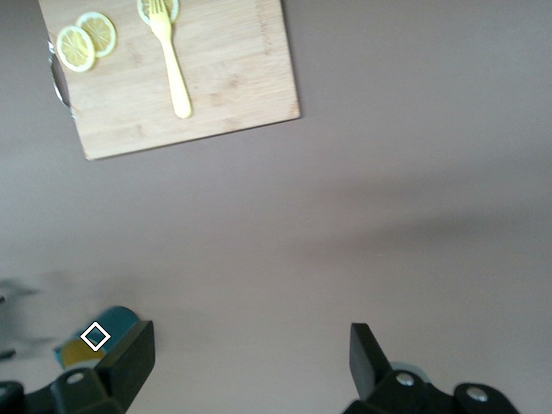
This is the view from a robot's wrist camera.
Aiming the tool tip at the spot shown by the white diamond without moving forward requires 26.0cm left and 17.0cm down.
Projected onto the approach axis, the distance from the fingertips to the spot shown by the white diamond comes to 31.7cm.
